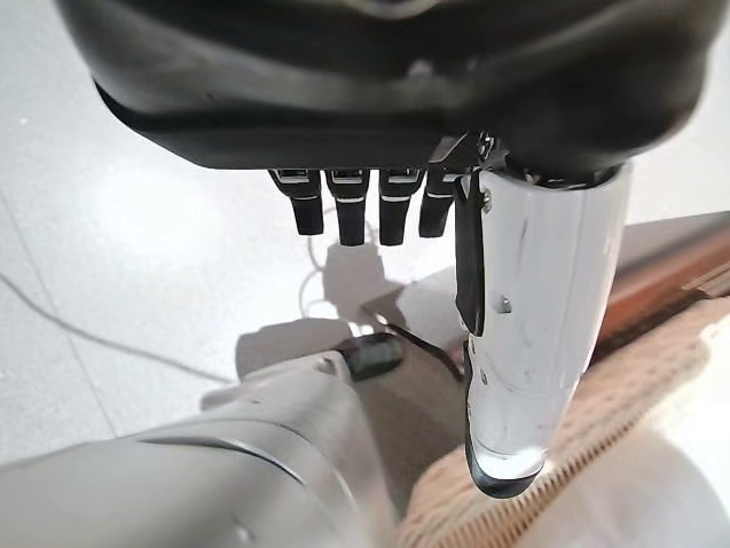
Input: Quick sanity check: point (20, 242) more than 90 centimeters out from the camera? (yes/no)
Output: No
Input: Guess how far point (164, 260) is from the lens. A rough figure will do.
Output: 56 centimeters
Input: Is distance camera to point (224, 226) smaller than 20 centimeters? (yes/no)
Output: No
